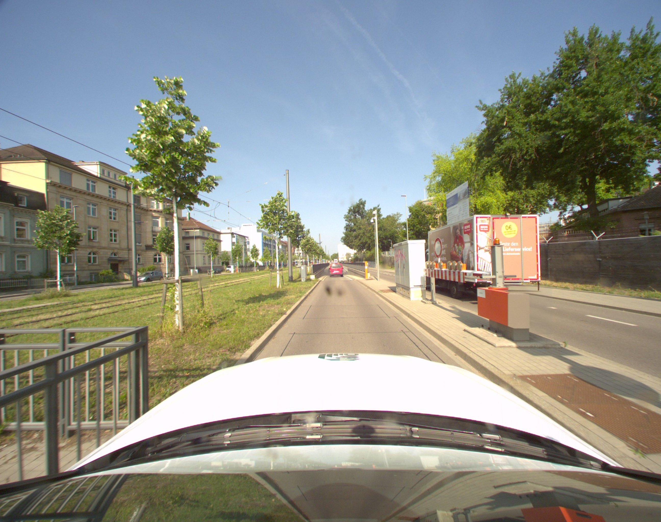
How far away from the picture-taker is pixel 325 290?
567 inches

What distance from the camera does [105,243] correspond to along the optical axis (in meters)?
40.3

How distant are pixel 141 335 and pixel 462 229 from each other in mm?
9480

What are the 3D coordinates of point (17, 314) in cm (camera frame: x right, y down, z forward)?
(-1272, 218, 991)

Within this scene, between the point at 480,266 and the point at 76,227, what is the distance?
23707 mm

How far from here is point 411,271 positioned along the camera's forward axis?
354 inches

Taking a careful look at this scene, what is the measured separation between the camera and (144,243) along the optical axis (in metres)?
48.3

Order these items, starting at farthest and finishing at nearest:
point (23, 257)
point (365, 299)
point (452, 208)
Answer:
point (23, 257) → point (452, 208) → point (365, 299)

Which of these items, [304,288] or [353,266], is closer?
[304,288]

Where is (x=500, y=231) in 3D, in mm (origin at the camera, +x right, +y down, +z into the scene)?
(5295, -901, 7911)

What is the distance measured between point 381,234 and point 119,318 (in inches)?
2889

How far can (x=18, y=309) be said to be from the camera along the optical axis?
10946mm

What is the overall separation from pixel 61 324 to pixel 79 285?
3451 cm

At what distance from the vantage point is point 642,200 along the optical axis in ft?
101

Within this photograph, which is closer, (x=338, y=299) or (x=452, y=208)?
(x=338, y=299)

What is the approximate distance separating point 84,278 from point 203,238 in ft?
111

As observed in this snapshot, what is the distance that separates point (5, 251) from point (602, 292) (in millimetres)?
49669

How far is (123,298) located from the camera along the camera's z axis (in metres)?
14.4

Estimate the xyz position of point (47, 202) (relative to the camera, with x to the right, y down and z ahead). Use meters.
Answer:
(-37.60, -7.31, 32.31)

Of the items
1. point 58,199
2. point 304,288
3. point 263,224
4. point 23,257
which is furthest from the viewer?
point 58,199

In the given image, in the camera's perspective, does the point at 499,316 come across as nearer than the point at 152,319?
Yes

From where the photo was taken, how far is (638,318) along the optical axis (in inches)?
249

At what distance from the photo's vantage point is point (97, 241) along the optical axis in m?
39.1
